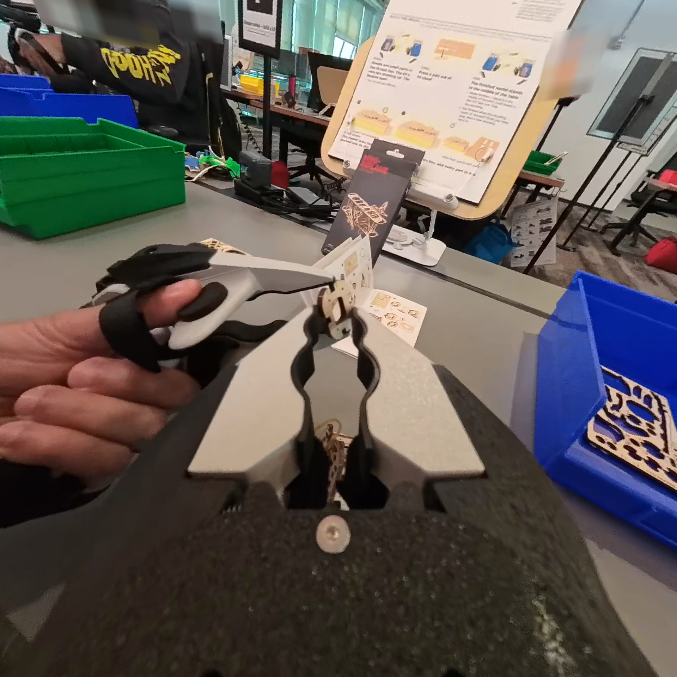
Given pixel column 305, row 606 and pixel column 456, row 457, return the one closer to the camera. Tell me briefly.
That would be pixel column 305, row 606.
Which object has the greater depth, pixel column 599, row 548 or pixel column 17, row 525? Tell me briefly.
Pixel column 599, row 548, it's more distant.
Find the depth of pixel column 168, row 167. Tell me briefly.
Looks like 0.511 m.
